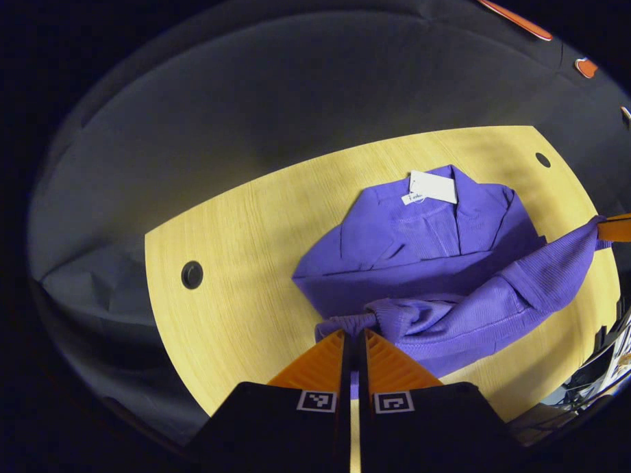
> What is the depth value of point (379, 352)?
101 mm, roughly.
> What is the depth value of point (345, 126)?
308 mm, roughly.
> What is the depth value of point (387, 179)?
352 mm, roughly.
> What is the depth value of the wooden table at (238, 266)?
350 mm, roughly.
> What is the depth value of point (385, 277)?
289 mm, roughly.
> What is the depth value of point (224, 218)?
388 mm, roughly.
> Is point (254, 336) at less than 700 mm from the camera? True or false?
True.
